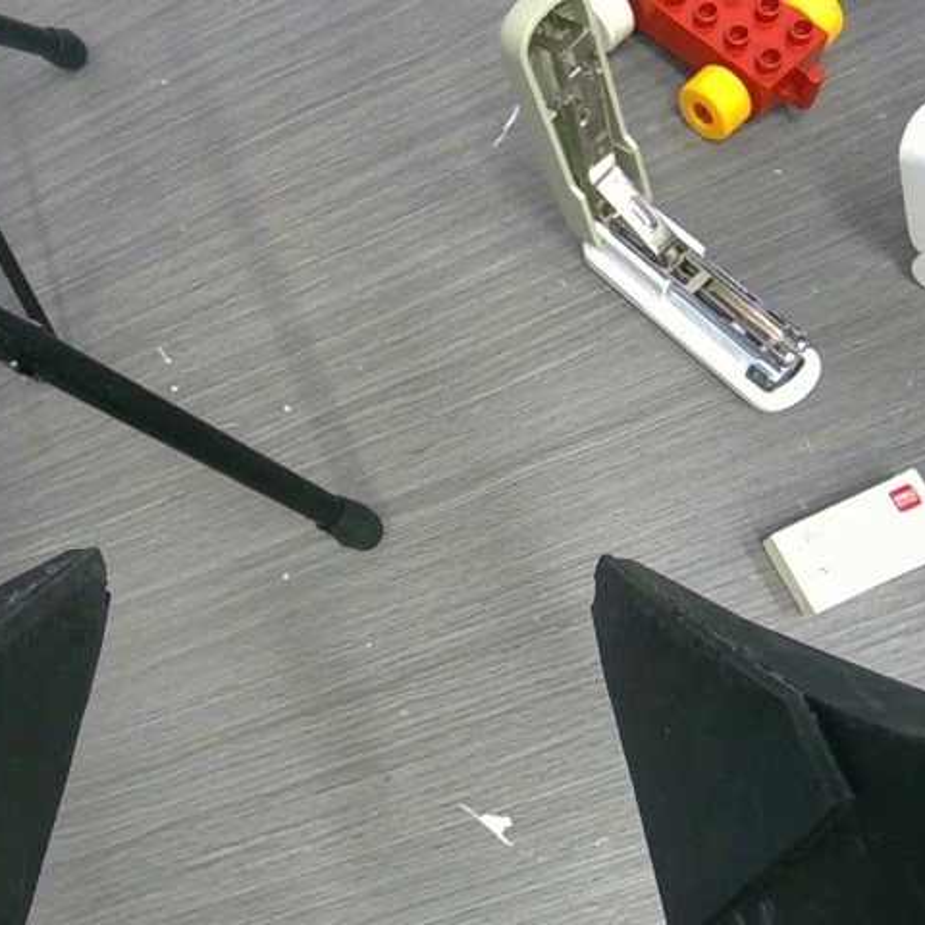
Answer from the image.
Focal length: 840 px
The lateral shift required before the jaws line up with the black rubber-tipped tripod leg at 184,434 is 5.4 cm to the left.
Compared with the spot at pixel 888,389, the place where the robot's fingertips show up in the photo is lower.
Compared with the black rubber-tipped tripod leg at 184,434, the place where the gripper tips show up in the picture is lower.
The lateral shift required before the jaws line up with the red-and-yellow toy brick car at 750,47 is 15.5 cm to the right.
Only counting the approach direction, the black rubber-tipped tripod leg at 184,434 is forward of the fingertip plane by 9.9 cm.
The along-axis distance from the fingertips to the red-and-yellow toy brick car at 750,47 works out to 24.8 cm.
